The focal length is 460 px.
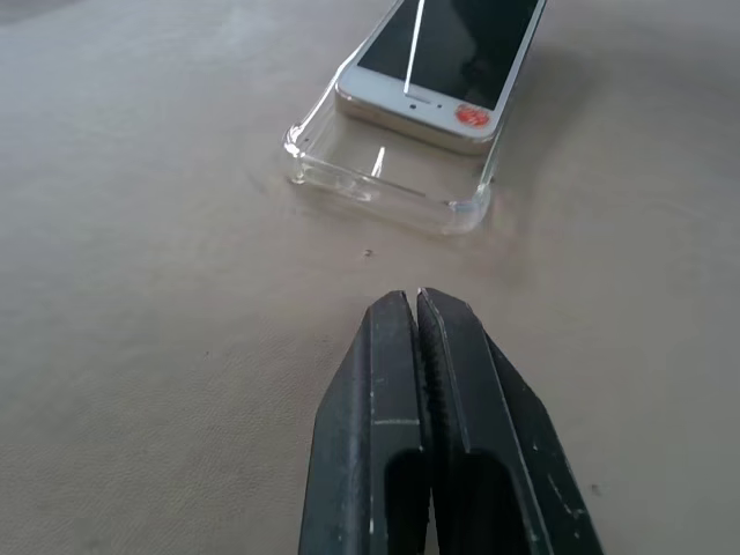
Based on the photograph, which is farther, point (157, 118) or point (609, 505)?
point (157, 118)

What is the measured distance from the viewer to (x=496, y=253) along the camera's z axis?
0.13 metres

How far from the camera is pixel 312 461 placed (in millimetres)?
65

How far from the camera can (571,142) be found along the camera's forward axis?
15.7 centimetres

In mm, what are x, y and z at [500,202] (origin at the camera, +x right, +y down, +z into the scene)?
(39, -23, 137)

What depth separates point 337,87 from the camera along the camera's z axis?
0.478 feet

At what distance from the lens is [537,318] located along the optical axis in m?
0.13

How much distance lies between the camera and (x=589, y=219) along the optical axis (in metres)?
0.14

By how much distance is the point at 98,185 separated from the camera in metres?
0.13

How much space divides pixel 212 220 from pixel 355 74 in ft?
0.22

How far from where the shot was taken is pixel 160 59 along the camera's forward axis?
16.1 centimetres

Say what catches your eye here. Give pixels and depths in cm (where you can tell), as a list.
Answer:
- case [382, 184]: 13.0 cm
- phone [444, 58]

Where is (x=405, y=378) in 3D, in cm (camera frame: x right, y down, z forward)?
(0.5, 1.5, 6.8)

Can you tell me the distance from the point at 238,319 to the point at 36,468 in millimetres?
50

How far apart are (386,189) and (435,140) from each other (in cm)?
2.7

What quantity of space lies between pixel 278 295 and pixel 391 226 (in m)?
0.04

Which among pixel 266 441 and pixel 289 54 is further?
pixel 289 54

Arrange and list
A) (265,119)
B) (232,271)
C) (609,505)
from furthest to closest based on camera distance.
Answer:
(265,119) > (232,271) > (609,505)
